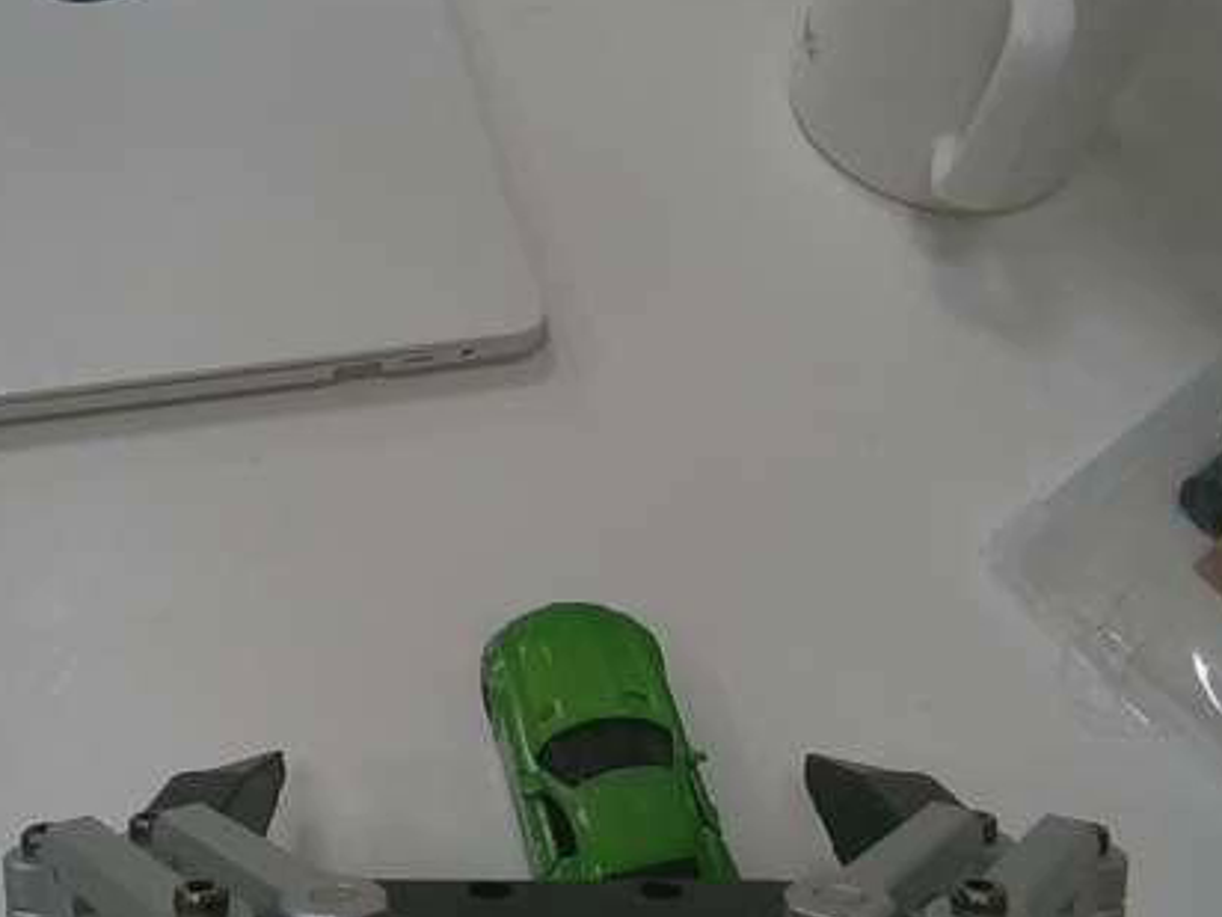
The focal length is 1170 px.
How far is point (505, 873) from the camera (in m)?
0.230
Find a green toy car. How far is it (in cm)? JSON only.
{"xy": [585, 725], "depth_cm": 22.9}
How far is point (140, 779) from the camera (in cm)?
23.3
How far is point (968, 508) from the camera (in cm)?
29.1
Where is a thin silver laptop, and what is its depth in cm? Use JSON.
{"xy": [72, 105], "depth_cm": 31.5}
